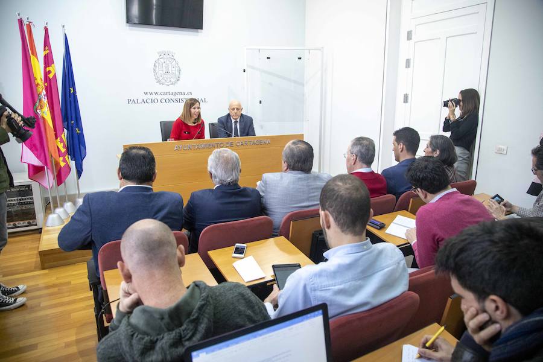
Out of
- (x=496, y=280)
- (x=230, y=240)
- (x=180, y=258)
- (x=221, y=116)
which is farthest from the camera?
(x=221, y=116)

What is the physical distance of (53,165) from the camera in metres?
4.05

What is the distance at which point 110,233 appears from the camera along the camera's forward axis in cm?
208

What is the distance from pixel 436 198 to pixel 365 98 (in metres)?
3.67

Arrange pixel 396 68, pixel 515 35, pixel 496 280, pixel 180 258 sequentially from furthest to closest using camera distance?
1. pixel 396 68
2. pixel 515 35
3. pixel 180 258
4. pixel 496 280

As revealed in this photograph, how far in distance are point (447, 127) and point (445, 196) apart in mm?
2393

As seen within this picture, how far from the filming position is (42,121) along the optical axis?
3.86 m

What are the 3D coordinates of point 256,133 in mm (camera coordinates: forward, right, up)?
(6266, -262, 852)

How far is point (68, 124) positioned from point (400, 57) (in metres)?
4.46

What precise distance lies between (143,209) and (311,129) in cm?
501

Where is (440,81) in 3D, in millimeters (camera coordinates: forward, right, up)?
(4422, 2113, 1244)

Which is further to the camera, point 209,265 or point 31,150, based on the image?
point 31,150

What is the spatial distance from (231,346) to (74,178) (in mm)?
5163

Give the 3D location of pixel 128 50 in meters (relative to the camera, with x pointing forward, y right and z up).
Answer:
(5.29, -2.15, 1.96)

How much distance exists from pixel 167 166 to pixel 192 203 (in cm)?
179

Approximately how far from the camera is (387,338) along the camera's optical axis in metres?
1.37

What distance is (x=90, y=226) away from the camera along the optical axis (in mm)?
2061

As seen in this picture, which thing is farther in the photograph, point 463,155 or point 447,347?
point 463,155

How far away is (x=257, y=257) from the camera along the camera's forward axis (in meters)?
2.04

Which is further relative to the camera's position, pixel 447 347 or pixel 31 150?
pixel 31 150

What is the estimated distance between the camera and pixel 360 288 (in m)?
1.29

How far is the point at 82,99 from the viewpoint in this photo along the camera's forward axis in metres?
5.12

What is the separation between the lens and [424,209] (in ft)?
6.40
